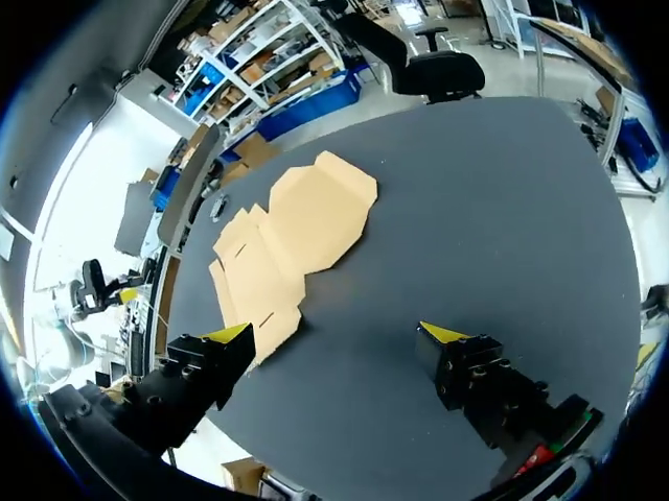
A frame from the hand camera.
What is the depth value of the box at (281, 230)?
Answer: Roughly 16.0 inches
How long would a straight line from the surface at (203, 100) to the box at (281, 230) be?
Answer: Roughly 128.4 inches
Depth check: is the surface at (234, 191) in front of the surface at (190, 348) from the camera's point of view?
Answer: No
Say how far the surface at (234, 191) is from the surface at (175, 191).
Answer: Roughly 55.9 inches
Depth of the surface at (512, 256) from the viewer?
Answer: Roughly 7.4 inches
what is distance of the surface at (407, 300) to the camera
Answer: Roughly 9.5 inches
Distance between the surface at (512, 256) and the surface at (190, 348) please
Answer: Roughly 11.1 inches
Given 20 inches, is the surface at (175, 191) nearer the camera than that?
Answer: No
